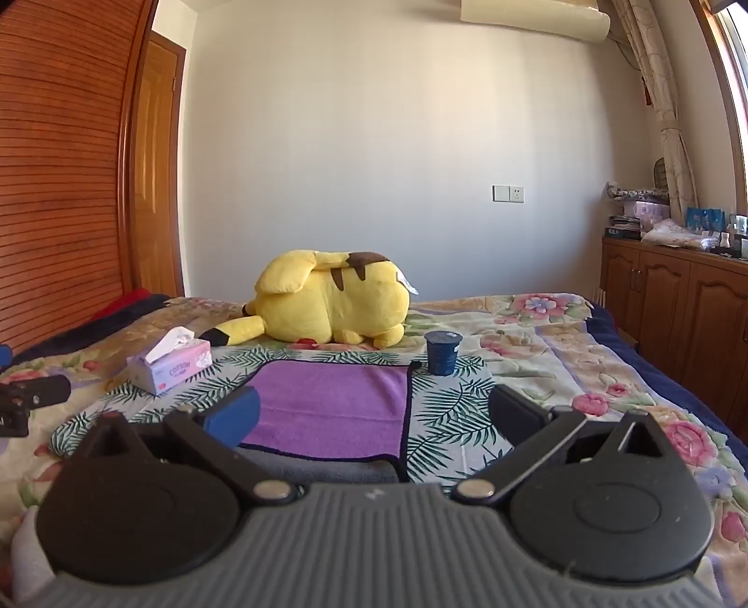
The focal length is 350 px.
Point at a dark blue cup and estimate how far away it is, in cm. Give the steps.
Position in the image: (442, 345)
Endpoints: (443, 330), (443, 375)
Apparent span = 375 - 330 = 45 px
Actual span ≈ 7.9 cm
Distance from the camera = focal length * actual span / apparent span = 350 * 7.9 / 45 = 61.4 cm
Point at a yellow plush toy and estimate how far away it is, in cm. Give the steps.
Position in the image: (346, 298)
Endpoints: (308, 338), (309, 250)
Apparent span = sqrt((309 - 308)^2 + (338 - 250)^2) = 88 px
Actual span ≈ 21.1 cm
Distance from the camera = focal length * actual span / apparent span = 350 * 21.1 / 88 = 83.9 cm
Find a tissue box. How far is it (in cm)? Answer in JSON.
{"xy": [157, 376], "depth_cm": 48.2}
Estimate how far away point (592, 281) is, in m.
1.648
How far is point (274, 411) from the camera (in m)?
0.463
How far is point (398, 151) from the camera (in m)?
1.625
